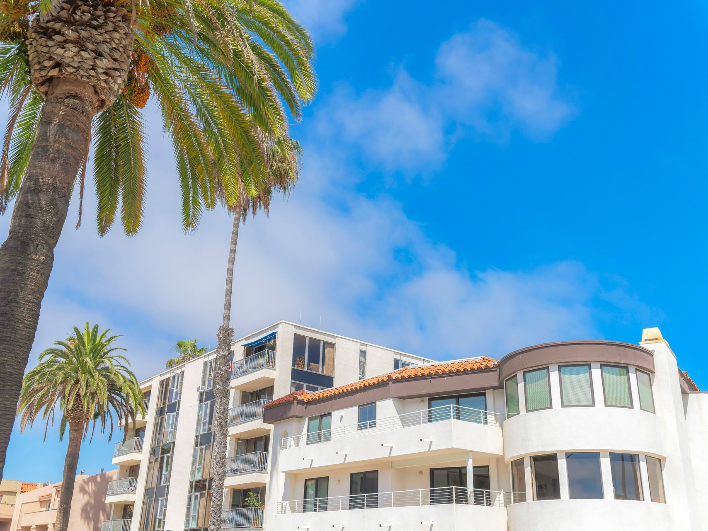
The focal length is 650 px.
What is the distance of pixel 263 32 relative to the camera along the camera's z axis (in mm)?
15935

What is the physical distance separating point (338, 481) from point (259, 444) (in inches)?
348

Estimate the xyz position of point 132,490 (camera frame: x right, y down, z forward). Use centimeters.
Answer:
(-1696, 1727, 5015)

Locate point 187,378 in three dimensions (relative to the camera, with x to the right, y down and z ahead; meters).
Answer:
(-12.27, 8.34, 48.30)

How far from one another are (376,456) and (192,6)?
822 inches

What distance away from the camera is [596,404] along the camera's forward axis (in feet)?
76.5

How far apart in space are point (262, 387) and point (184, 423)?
9408mm

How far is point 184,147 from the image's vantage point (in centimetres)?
1640

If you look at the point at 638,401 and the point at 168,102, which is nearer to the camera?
the point at 168,102

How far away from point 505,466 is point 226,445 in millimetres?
14252

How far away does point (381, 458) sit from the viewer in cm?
2835

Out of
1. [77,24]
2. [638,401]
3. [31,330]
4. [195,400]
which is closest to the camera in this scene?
[31,330]

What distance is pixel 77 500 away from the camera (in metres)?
57.6

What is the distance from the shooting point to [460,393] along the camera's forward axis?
28.4 meters

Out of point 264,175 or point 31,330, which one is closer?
point 31,330

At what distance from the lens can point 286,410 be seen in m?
34.8

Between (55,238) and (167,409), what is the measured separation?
139 ft

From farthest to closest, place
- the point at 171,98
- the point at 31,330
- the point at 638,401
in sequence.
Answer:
1. the point at 638,401
2. the point at 171,98
3. the point at 31,330

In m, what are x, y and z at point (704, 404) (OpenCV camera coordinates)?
(14.58, 5.77, 26.95)

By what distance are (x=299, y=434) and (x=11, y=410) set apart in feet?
86.3

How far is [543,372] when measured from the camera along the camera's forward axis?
80.8 ft

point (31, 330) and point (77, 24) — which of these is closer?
point (31, 330)

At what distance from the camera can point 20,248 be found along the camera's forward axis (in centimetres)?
970
